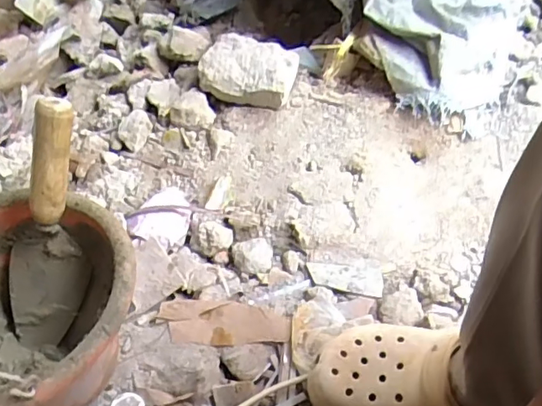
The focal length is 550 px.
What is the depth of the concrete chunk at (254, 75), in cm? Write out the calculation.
Edges: (199, 59), (294, 82)
Physical span ~ 14.5 cm
Span in pixels = sqrt((294 - 199)**2 + (82 - 59)**2) = 98 px
Distance = focal length * physical span / span in pixels = 550 * 14.5 / 98 = 81.4 cm
